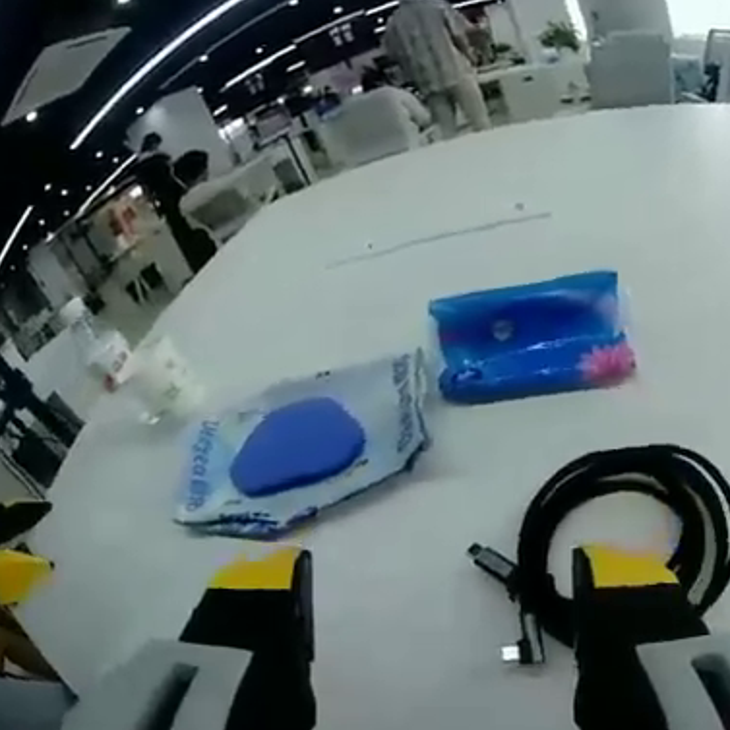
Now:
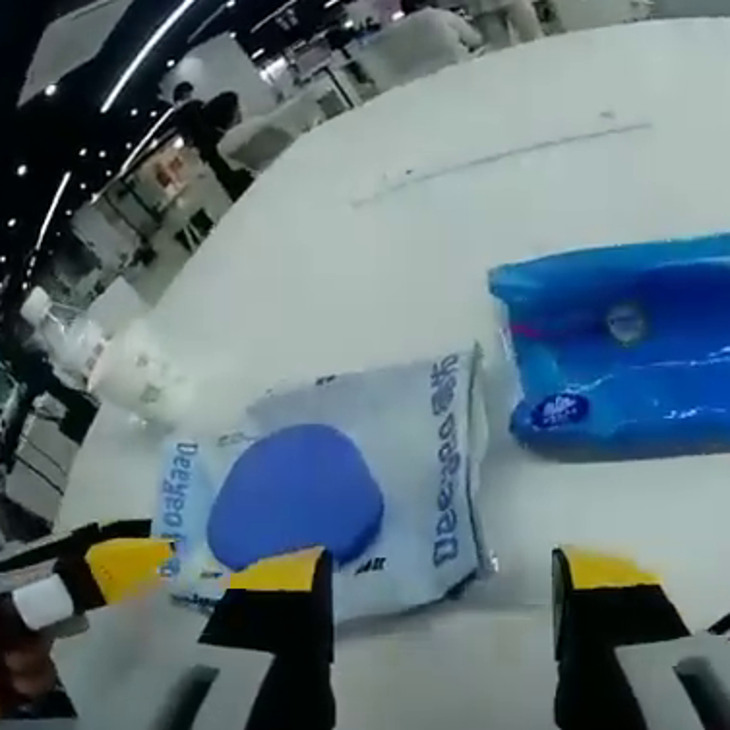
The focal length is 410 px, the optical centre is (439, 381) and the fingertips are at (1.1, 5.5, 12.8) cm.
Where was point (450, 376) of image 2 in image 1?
[404, 366]
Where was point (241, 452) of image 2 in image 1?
[258, 420]
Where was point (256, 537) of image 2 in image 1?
[270, 471]
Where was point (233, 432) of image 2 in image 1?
[249, 410]
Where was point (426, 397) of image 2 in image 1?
[390, 377]
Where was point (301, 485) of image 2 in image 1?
[308, 432]
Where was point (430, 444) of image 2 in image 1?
[393, 399]
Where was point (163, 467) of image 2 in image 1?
[190, 437]
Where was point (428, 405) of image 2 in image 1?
[391, 381]
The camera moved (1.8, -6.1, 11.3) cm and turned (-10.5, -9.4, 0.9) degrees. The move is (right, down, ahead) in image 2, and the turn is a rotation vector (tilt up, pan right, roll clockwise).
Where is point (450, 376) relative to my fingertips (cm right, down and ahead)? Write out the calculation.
Match in image 1: (404, 366)
Lens distortion: small
Corrected for the turn = (404, 366) rotated by (10.5, 9.4, -0.9) degrees = (471, 289)
Shift in y = 289 − 376 = -87 px
Pixels from centre = 289 − 381 = -92 px
Depth = (focal length × move down − pixels from centre × move ahead) / shift = (410 × (-6.1) − (-92) × 11.3) / (-87) = (-2501 − (-1039.6)) / (-87) = -1461.4 / (-87) = 16.8 cm
Right of the camera = (x − centre x) × depth / focal length = (450 − 439) × 16.8 / 410 = 0.5 cm
Down from the camera = (y − centre y) × depth / focal length = (376 − 381) × 16.8 / 410 = -0.2 cm
From the fingertips = (right, down, depth) − fingertips = (0.5, -0.2, 16.8) − (1.1, 5.5, 12.8) = (-0.6, -5.7, 4.0) cm
Would the fingertips close on that exact spot? no
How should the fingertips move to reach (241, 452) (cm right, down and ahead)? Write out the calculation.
Match in image 1: (258, 420)
Lens distortion: significant, but it mostly cancels in the depth
Corrected for the turn = (258, 420) rotated by (10.5, 9.4, -0.9) degrees = (334, 347)
Shift in y = 347 − 452 = -105 px
Pixels from centre = 347 − 381 = -34 px
Depth = (focal length × move down − pixels from centre × move ahead) / shift = (410 × (-6.1) − (-34) × 11.3) / (-105) = (-2501 − (-384.2)) / (-105) = -2116.8 / (-105) = 20.2 cm
Right of the camera ≈ -10.8 cm
Down from the camera ≈ 3.9 cm
From the fingertips = (right, down, depth) − fingertips = (-10.8, 3.9, 20.2) − (1.1, 5.5, 12.8) = (-11.9, -1.6, 7.4) cm
Would the fingertips close on that exact spot? no
